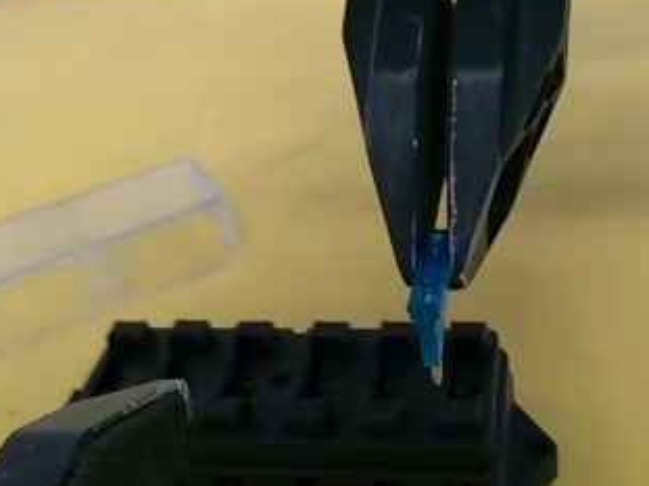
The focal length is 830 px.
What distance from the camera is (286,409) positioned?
0.519 ft

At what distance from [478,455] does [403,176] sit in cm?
5.4

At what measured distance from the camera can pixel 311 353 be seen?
6.65 inches

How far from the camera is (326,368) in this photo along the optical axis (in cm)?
17.0

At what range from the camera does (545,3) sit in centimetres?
11.9

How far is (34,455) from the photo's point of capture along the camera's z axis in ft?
0.241

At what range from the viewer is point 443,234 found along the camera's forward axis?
0.125 meters

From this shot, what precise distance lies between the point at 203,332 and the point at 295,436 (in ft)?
0.122

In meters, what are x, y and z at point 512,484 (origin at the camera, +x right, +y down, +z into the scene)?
(0.038, 0.048, 0.159)

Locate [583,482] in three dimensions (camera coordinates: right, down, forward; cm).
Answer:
(5.4, 5.0, 16.4)

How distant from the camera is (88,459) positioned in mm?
74

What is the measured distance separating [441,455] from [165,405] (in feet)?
0.217

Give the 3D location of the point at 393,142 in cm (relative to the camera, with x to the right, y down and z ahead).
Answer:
(1.0, -1.4, 12.2)

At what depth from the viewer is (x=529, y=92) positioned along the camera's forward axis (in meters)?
0.114

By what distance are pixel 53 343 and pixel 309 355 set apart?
0.100 metres

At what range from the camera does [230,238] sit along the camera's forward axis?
0.261m
